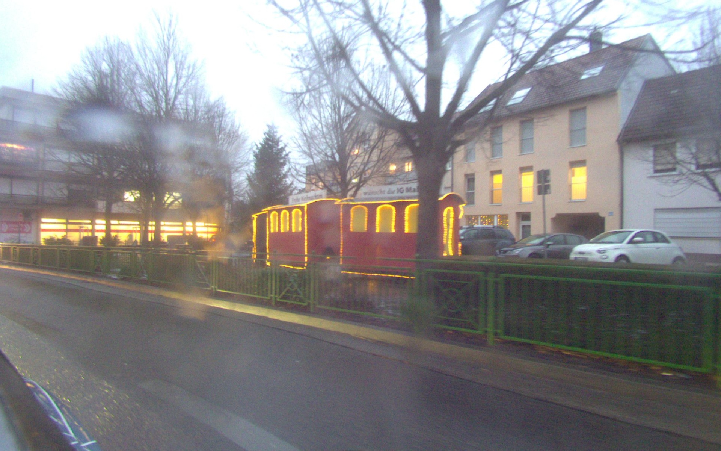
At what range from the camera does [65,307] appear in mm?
7728

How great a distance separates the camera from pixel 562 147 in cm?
2160

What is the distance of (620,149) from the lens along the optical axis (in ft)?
64.2

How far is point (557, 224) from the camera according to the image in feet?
73.8

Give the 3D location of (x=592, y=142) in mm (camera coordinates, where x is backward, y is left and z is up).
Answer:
(-20408, -12960, 4309)

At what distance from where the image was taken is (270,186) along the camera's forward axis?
20870mm

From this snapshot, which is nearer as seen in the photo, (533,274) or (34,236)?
(533,274)

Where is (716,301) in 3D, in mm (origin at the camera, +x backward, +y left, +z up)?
(-3254, -3139, -649)

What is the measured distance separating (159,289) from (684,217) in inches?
875

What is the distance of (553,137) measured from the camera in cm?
2193

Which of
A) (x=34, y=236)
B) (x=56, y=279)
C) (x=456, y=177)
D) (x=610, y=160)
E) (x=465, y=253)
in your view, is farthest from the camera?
(x=34, y=236)

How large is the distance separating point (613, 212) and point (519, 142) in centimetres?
670

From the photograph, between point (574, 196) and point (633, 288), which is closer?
point (633, 288)

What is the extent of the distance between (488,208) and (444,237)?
2052 cm

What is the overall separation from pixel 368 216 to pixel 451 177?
18.9m

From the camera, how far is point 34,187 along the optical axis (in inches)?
1287

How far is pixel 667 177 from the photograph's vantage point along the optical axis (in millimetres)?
18242

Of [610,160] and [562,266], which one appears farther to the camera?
[610,160]

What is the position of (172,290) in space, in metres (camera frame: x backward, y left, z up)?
(-9.11, 4.42, -1.57)

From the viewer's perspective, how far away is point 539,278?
4.12 metres

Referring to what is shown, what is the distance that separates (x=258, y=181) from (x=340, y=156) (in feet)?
21.4

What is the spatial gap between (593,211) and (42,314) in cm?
2316

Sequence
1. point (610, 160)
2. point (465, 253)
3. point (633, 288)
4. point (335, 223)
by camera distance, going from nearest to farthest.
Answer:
point (633, 288)
point (465, 253)
point (335, 223)
point (610, 160)
